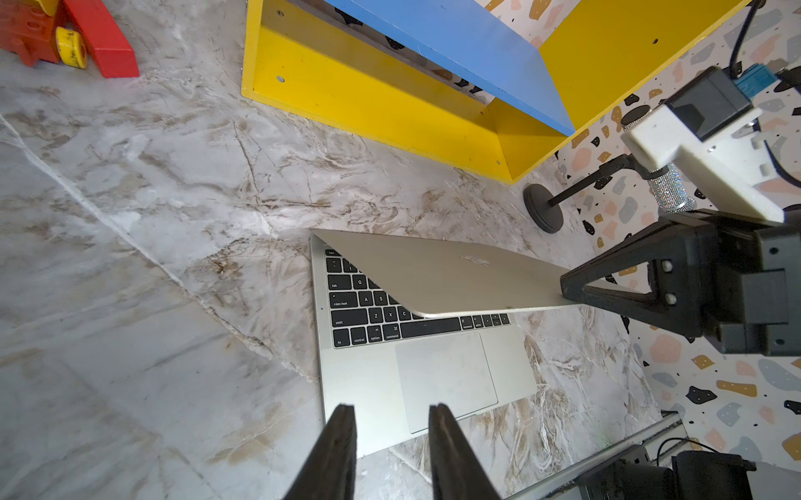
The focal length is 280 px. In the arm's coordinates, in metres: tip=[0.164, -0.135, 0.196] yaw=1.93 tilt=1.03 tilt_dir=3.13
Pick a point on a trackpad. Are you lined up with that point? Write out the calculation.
Trackpad: at (443, 368)
Where the gripper would land if lowered vertically: (282, 414)
Offset right in the picture ~ 0.178 m
Offset up in the picture ~ 0.044 m
Picture right, in the arm's axes = (cos(yaw), sin(yaw)) = (cos(1.93), sin(1.93)) = (-0.352, 0.936)
Picture up, in the arm's axes = (-sin(yaw), cos(yaw)) = (-0.936, -0.352)
Move = offset right * picture right + offset up * picture up = 0.178 * (-0.352, 0.936) + 0.044 * (-0.936, -0.352) = (-0.104, 0.151) m
Target = tip + move = (0.164, -0.135) + (-0.104, 0.151) = (0.060, 0.016) m
Length of the move = sqrt((-0.104)**2 + 0.151**2) = 0.183 m
Lined up (within 0.02 m)? 0.183 >= 0.02, so no
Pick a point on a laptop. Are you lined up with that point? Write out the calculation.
Laptop: at (421, 336)
Where the gripper would land if lowered vertically: (282, 414)
Offset right in the picture ~ 0.146 m
Offset up in the picture ~ 0.078 m
Picture right, in the arm's axes = (cos(yaw), sin(yaw)) = (cos(1.93), sin(1.93)) = (-0.352, 0.936)
Picture up, in the arm's axes = (-sin(yaw), cos(yaw)) = (-0.936, -0.352)
Move = offset right * picture right + offset up * picture up = 0.146 * (-0.352, 0.936) + 0.078 * (-0.936, -0.352) = (-0.124, 0.109) m
Target = tip + move = (0.164, -0.135) + (-0.124, 0.109) = (0.040, -0.026) m
Length of the move = sqrt((-0.124)**2 + 0.109**2) = 0.165 m
Lined up (within 0.02 m)? 0.165 >= 0.02, so no
